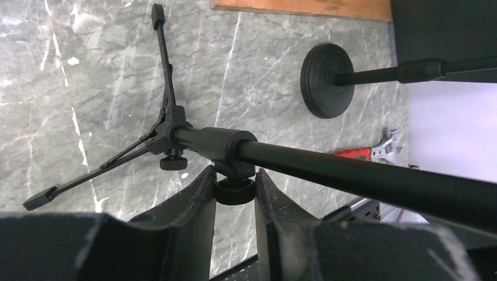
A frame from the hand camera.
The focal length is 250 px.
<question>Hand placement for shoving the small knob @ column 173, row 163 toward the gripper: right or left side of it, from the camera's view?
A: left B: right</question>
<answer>A: left</answer>
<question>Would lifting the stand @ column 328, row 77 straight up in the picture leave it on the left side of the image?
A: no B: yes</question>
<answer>A: no</answer>
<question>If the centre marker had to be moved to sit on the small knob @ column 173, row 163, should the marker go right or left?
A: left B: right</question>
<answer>A: left</answer>
